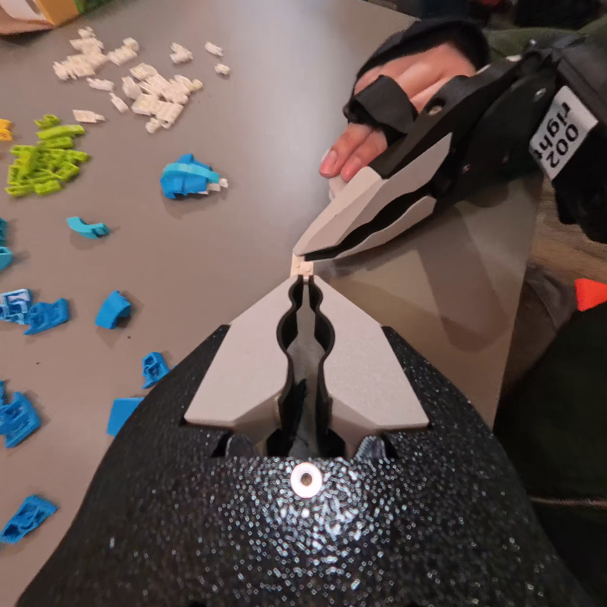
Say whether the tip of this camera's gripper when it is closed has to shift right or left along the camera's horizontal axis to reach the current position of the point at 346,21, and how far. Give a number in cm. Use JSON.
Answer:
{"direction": "right", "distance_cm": 5.7}

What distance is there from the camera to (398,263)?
0.199 metres

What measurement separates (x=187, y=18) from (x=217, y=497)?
49.5cm

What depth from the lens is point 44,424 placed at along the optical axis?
14.3 cm

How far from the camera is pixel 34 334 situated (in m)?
0.161

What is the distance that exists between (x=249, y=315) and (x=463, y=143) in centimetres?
15.1

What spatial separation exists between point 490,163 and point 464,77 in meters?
0.060

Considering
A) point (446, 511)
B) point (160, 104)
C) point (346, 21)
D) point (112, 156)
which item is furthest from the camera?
point (346, 21)

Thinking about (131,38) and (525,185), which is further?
(131,38)

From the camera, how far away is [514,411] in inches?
9.47

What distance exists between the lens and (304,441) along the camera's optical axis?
0.148 m

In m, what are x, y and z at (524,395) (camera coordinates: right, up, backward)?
(0.208, -0.087, -0.240)

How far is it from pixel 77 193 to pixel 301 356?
0.223m

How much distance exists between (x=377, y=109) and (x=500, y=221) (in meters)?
0.160

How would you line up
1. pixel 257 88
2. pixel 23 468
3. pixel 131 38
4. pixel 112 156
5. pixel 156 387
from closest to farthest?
pixel 156 387 < pixel 23 468 < pixel 112 156 < pixel 257 88 < pixel 131 38

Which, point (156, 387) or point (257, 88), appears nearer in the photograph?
point (156, 387)

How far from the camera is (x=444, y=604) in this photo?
37 mm

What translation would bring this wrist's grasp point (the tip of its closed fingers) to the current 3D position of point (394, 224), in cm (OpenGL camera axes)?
(6.2, 3.8, -2.1)

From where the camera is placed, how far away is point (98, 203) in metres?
0.203

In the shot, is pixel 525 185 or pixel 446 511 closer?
pixel 446 511

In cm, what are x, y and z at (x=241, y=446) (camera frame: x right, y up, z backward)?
(-1.4, -3.3, -5.8)

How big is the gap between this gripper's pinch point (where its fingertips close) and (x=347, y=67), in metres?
0.303

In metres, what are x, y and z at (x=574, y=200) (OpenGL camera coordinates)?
(0.152, 0.058, -0.143)

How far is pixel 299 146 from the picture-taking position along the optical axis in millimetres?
242

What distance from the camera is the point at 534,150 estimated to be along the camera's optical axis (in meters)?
0.161

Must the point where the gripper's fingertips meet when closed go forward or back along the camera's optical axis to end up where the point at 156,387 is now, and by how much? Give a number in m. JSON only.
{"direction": "back", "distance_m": 0.080}

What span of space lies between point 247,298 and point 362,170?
10.8cm
